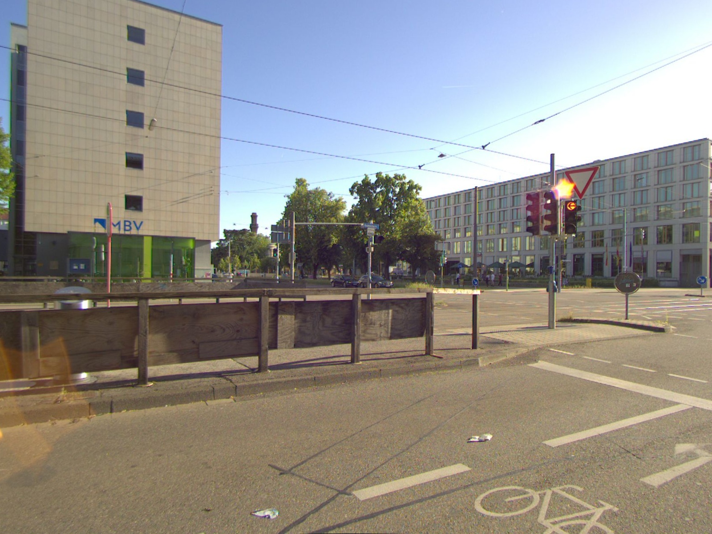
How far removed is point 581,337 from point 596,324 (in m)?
2.40

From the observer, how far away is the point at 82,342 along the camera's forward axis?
4.72m

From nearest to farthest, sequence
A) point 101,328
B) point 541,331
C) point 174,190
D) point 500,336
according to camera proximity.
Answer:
point 101,328
point 500,336
point 541,331
point 174,190

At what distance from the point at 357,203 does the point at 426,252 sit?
17835mm

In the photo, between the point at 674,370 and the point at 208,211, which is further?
the point at 208,211

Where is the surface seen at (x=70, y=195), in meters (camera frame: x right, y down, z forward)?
(-21.83, -5.24, 33.46)

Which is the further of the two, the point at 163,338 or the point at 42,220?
the point at 42,220

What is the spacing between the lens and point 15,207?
1684 inches

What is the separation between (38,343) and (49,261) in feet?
114

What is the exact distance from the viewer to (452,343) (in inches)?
328

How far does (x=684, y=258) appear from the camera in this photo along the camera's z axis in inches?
2843

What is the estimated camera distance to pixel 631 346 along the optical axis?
8.77 m

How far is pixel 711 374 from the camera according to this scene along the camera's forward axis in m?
6.57

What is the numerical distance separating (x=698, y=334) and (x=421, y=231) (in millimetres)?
48872

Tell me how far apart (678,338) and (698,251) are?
76972mm

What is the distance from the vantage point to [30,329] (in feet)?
14.7

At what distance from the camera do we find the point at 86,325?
15.6 ft

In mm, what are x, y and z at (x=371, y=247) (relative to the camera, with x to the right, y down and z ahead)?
(2528, -3048, 71178)

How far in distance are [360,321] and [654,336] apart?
25.5ft

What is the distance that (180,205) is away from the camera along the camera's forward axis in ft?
123

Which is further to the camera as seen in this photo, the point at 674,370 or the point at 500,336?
the point at 500,336

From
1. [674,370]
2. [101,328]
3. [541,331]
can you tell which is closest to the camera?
[101,328]

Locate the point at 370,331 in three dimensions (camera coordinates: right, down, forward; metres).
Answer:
(0.21, 0.95, 6.76)
